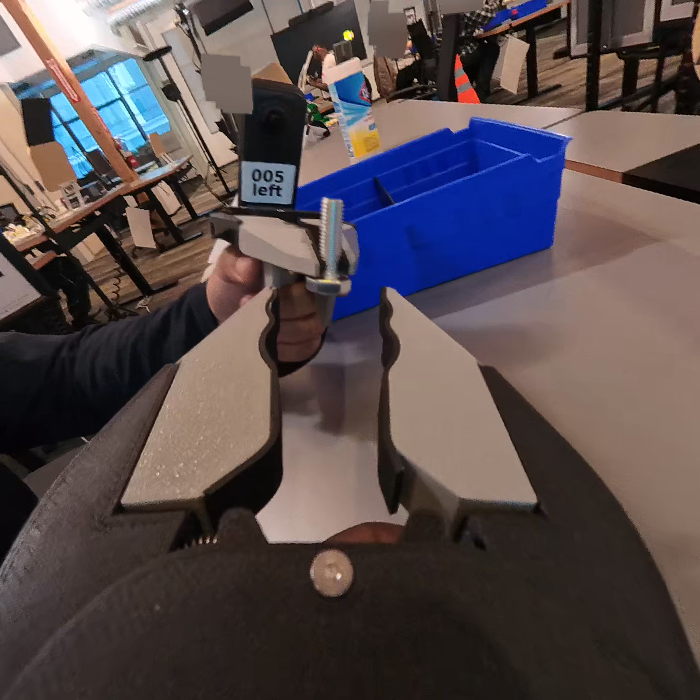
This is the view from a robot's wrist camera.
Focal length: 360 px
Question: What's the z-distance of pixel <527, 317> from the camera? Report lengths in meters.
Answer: 0.307 m.

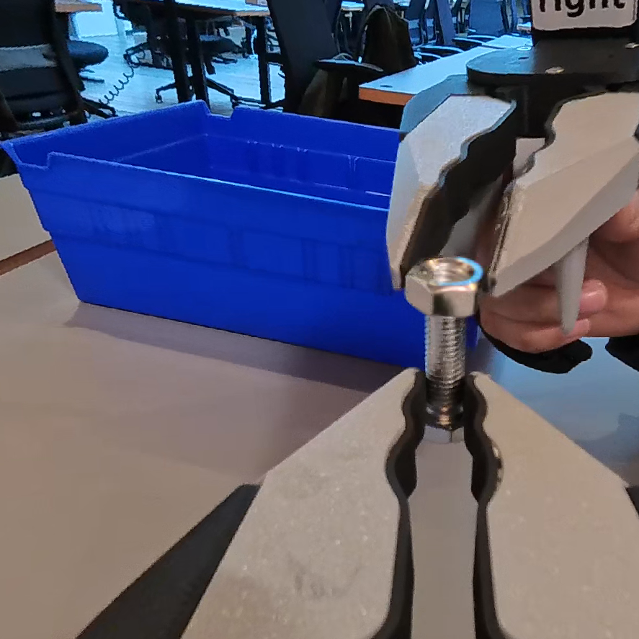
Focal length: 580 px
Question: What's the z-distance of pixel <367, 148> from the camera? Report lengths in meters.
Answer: 0.528 m.

